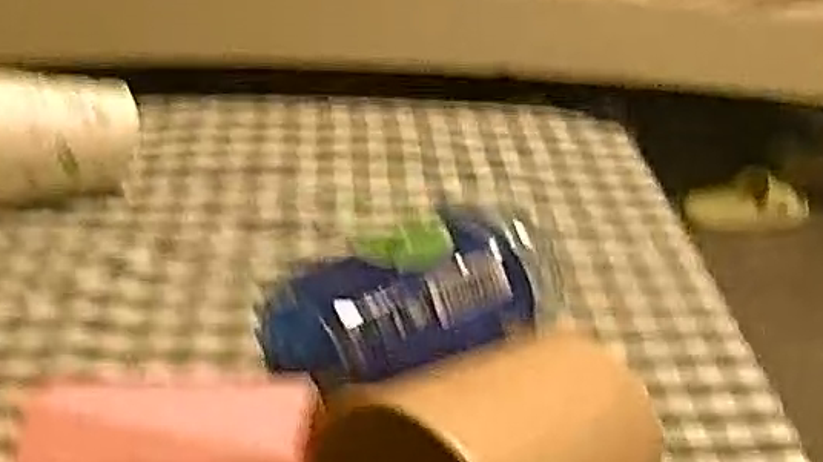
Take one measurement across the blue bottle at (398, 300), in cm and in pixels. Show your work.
True size ≈ 10.9 cm
Endpoints: (259, 348), (530, 256)
Size in pixels = √((530 - 259)² + (348 - 256)²) = 286 px
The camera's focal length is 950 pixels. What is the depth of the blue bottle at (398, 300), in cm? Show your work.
Distance = focal length · true size / size in pixels = 950 · 10.9 / 286 = 36.2 cm
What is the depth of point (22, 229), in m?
0.449
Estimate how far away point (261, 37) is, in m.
1.272
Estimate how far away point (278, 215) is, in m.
0.483
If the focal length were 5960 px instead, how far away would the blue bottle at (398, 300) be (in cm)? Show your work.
Distance = focal length · true size / size in pixels = 5960 · 10.9 / 286 = 227.1 cm
